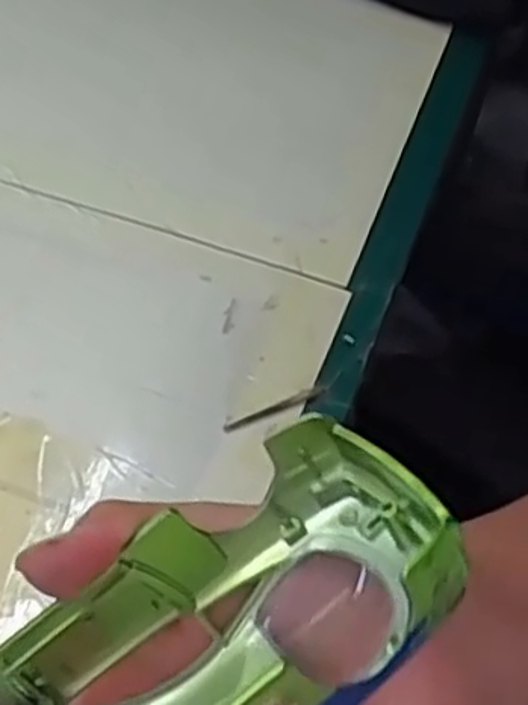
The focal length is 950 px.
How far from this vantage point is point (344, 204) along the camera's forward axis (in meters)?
0.42

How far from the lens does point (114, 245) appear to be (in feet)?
1.30

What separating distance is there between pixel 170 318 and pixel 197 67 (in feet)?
0.52

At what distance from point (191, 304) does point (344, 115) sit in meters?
0.14

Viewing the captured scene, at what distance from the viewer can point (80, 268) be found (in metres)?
0.39

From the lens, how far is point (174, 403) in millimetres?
346

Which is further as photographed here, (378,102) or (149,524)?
(378,102)

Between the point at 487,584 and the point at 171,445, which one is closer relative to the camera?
the point at 487,584

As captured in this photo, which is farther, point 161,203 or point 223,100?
point 223,100

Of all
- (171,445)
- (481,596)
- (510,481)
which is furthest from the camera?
(510,481)

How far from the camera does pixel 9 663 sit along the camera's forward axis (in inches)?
7.50

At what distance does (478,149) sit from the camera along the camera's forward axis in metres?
1.12

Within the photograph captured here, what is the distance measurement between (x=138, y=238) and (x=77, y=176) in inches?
1.92

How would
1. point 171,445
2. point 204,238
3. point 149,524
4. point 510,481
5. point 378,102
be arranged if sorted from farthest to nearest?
1. point 510,481
2. point 378,102
3. point 204,238
4. point 171,445
5. point 149,524

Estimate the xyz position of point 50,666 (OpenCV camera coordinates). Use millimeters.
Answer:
(-46, 68, 199)

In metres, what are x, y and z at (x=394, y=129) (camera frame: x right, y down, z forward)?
(0.059, -0.102, 0.449)

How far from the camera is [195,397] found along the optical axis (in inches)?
13.72

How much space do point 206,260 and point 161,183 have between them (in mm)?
63

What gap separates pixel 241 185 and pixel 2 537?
0.21 m

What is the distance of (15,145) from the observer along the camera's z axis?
0.43 meters

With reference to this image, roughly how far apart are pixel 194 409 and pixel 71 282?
80 millimetres

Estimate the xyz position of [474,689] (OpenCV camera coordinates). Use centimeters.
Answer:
(5.0, 8.0, 22.4)

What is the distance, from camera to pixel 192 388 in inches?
13.84
